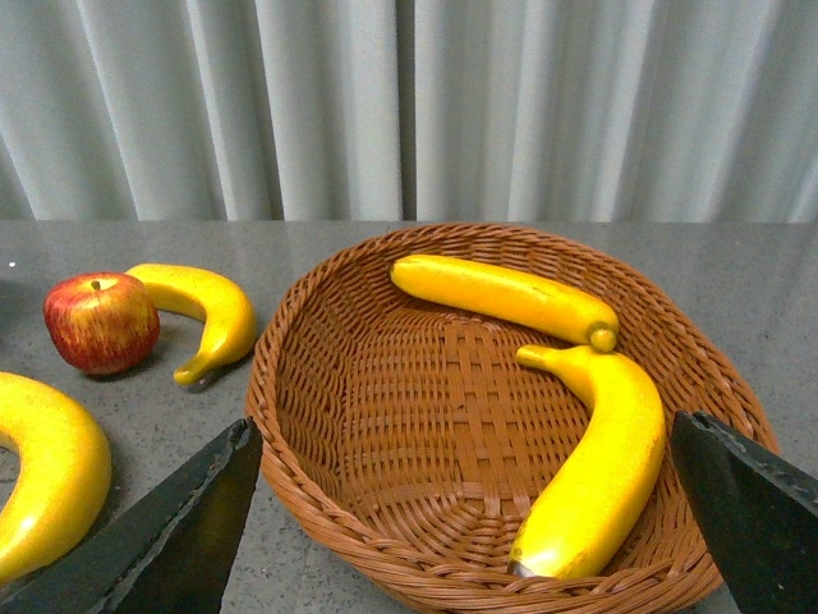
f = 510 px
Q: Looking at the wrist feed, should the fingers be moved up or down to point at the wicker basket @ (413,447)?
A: down
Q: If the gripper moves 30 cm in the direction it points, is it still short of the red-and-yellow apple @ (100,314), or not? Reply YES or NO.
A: NO
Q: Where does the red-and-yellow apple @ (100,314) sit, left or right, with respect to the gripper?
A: left
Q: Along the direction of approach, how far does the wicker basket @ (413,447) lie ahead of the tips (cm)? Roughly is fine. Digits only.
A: 14
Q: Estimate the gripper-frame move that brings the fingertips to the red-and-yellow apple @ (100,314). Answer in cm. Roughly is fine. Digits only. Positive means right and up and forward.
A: [-22, -10, 22]
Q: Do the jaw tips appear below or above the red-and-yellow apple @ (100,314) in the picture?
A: below
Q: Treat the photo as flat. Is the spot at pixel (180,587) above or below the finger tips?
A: below
